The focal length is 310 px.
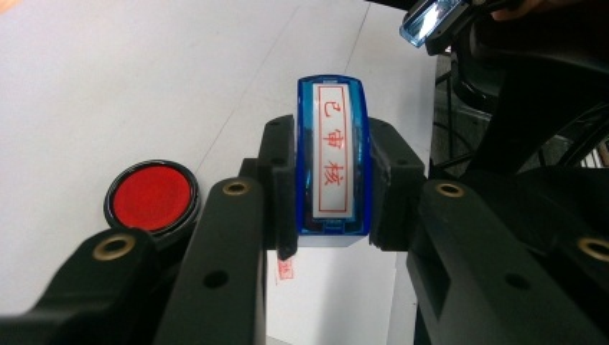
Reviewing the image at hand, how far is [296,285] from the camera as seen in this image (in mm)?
226

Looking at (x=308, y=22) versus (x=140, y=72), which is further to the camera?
(x=308, y=22)

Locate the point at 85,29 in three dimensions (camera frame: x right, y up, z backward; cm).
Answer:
(-25.1, 16.4, -35.5)

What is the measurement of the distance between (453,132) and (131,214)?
43.79 inches

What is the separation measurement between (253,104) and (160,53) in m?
0.128

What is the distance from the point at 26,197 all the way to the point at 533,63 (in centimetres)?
42.0

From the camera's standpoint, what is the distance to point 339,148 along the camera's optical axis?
3.95 inches

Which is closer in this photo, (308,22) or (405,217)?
(405,217)

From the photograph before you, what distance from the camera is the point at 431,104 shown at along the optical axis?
0.349 metres

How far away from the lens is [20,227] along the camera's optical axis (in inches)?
8.96

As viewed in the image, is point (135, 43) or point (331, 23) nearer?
point (135, 43)

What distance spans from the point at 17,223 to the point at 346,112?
265 millimetres

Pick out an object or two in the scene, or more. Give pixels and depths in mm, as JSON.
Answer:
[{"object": "stamp", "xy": [333, 153], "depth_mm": 100}]

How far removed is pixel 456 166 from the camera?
972 mm

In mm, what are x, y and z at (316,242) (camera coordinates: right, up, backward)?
(4, -24, -108)

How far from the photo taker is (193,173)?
0.878ft

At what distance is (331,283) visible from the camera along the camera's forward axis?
230 mm

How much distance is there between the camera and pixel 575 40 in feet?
0.804
